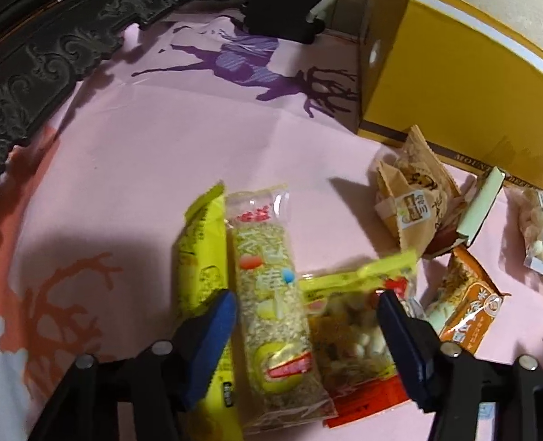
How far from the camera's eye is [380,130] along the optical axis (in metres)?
0.202

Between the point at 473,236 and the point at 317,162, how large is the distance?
11.6 centimetres

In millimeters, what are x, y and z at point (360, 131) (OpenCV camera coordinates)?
(69, -71, 208)

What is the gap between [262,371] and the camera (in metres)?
0.104

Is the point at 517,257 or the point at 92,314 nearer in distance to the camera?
the point at 92,314

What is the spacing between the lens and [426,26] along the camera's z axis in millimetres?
121

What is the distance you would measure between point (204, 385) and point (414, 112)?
208 millimetres

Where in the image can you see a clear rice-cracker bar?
[275, 319]

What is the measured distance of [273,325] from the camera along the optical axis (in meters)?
0.113

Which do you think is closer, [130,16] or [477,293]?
[477,293]

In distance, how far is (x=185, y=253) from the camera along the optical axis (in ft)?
0.428

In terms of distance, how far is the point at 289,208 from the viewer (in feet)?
0.568

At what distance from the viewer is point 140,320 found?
0.132m

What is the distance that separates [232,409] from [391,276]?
9.8 centimetres

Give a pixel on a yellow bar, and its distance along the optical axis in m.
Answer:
(202,259), 0.127 m

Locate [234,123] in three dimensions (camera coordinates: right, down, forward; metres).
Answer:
(-0.030, -0.074, 0.208)

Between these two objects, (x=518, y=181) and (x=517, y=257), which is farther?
(x=518, y=181)

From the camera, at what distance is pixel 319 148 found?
0.200m

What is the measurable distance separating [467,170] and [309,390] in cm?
22.2
